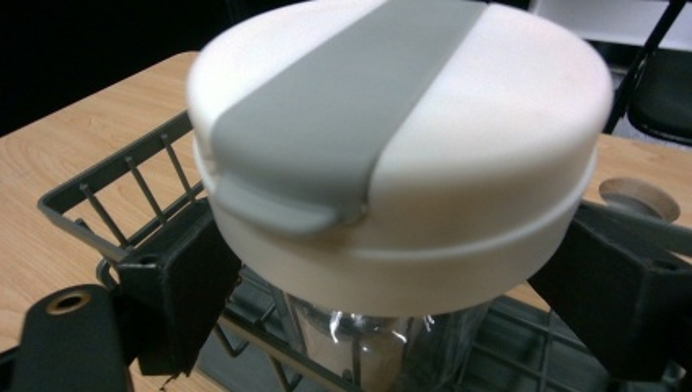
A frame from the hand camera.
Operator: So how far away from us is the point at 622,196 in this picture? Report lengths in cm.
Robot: 27.5 cm
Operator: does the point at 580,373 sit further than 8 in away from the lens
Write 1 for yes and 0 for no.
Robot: 0
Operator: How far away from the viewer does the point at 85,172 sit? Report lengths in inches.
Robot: 5.4 in
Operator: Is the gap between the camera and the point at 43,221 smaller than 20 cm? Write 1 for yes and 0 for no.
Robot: 0
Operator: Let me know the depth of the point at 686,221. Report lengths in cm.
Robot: 24.5 cm
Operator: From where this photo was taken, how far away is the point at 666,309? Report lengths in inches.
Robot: 2.4 in
